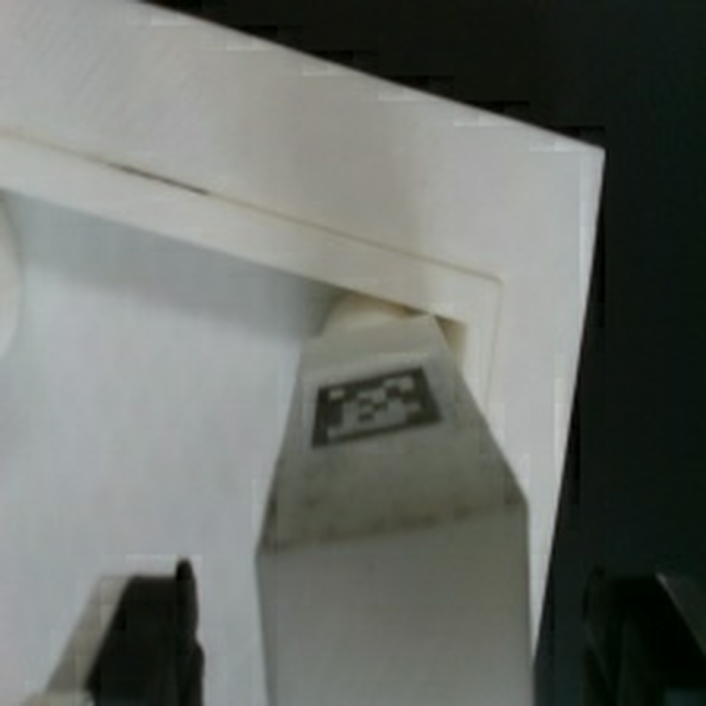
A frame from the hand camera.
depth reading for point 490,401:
120 mm
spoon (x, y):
No spoon in this image
